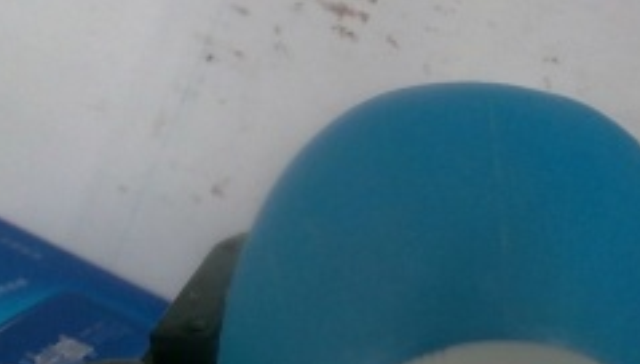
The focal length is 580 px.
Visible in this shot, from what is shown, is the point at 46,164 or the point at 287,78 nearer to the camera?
the point at 287,78

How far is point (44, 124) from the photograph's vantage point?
0.363 metres

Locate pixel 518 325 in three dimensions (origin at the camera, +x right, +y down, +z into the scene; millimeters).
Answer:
(23, 17, 64)

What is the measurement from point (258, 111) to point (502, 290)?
0.287 metres

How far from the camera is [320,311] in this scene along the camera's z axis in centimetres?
7.0

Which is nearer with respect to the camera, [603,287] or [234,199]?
[603,287]

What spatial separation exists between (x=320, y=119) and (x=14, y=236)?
0.639ft

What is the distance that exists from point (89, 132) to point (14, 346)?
0.477 ft

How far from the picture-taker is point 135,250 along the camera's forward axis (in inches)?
14.24

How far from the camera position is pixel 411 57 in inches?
12.88

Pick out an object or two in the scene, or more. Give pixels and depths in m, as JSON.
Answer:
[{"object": "bottle", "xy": [472, 260], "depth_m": 0.068}, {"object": "box", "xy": [4, 314], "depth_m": 0.273}]

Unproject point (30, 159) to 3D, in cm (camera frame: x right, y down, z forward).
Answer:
(-17.4, -1.3, 36.7)

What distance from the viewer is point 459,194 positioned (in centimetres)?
7.2

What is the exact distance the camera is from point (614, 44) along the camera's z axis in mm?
311

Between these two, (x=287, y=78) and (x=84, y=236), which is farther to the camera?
(x=84, y=236)

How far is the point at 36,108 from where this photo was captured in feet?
1.192

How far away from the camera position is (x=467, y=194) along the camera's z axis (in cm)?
7.2

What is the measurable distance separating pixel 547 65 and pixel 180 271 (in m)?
0.245
